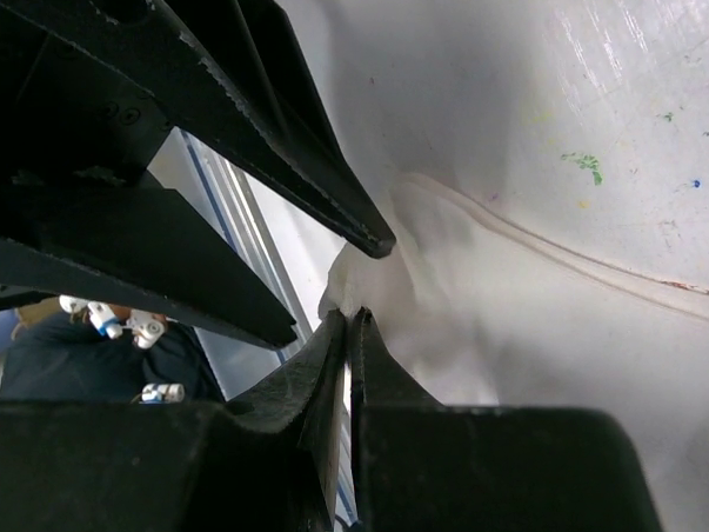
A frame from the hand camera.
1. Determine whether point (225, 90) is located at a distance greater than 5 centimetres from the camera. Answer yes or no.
Yes.
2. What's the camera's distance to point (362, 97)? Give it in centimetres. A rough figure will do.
The depth is 16 centimetres.
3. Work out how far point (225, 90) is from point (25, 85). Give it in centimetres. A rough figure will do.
Looks like 5 centimetres.
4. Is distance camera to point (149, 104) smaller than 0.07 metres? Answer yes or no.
No.
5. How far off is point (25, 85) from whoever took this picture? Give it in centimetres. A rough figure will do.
Its depth is about 11 centimetres.
